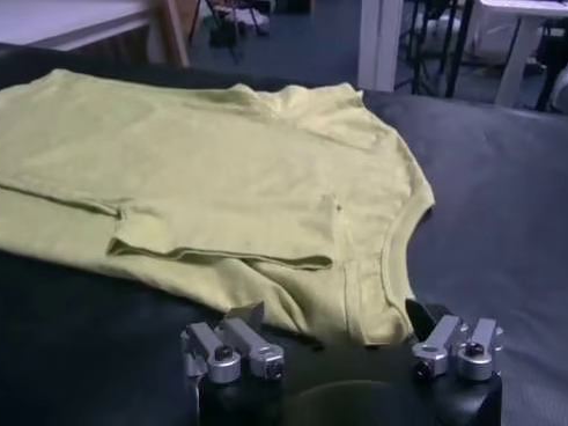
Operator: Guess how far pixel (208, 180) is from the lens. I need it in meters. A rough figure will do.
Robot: about 0.38 m
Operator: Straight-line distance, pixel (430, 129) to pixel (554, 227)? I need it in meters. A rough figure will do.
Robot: about 0.20 m
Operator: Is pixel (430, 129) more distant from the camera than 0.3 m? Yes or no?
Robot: yes
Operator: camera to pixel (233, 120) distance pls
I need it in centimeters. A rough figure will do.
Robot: about 49 cm
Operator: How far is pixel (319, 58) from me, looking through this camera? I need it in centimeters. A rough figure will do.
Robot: about 331 cm
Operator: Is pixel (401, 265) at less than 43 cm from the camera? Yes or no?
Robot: yes
